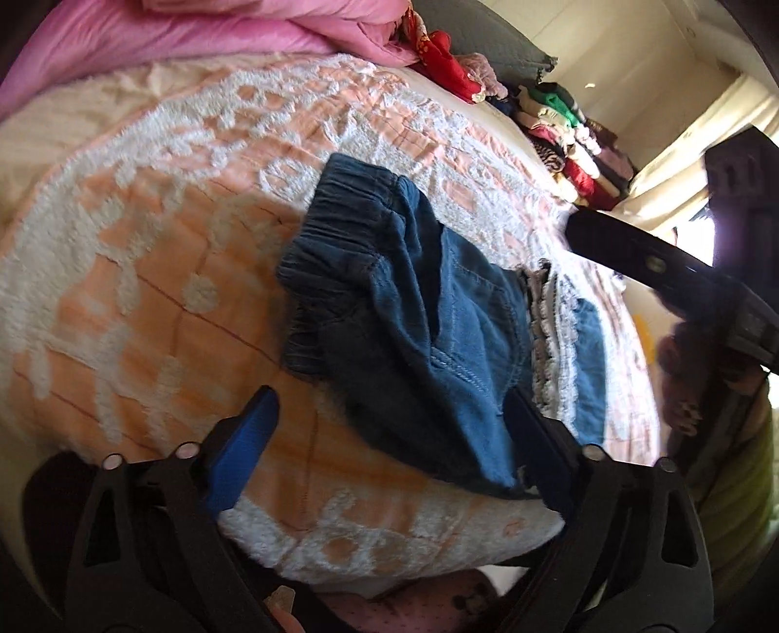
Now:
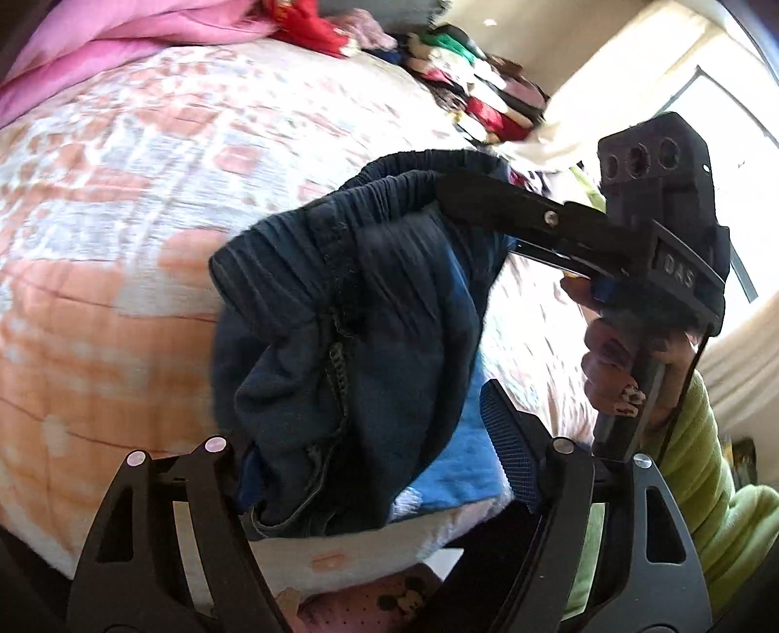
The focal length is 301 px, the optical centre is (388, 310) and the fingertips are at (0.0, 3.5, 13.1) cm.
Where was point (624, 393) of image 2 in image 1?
[688, 413]
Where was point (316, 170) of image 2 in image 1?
[507, 222]
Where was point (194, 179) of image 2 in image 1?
[438, 202]
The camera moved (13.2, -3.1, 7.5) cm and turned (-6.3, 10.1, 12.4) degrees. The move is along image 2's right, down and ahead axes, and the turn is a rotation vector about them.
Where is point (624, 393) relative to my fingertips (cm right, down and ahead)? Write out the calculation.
Same point in image 1: (688, 413)
Lens distortion: significant, but it mostly cancels in the depth
With the camera's turn undone = (688, 413) rotated by (6.3, -10.1, -12.4) degrees = (602, 315)
Shift in y = 315 - 393 = -78 px
Pixels from centre = 315 - 310 = 5 px
Depth = (focal length * move down - pixels from centre * move ahead) / shift = (301 * (-3.1) - 5 * 7.5) / (-78) = (-933.1 - 37.5) / (-78) = -970.6 / (-78) = 12.4 cm
Right of the camera ~ 13.2 cm
Down from the camera ~ 4.6 cm
From the fingertips = (right, down, depth) - fingertips = (13.2, 4.6, 12.4) - (0.0, 3.5, 13.1) = (13.2, 1.1, -0.7) cm
Is that point where the fingertips would close? no
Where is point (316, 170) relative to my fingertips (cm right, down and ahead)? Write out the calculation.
Same point in image 1: (507, 222)
Lens distortion: too large to triangulate
Depth by eye ~ 27.8 cm
Right of the camera ~ -7.4 cm
Down from the camera ~ -14.4 cm
From the fingertips = (right, down, depth) - fingertips = (-7.4, -14.4, 27.8) - (0.0, 3.5, 13.1) = (-7.4, -17.9, 14.7) cm
Is that point where the fingertips would close? no
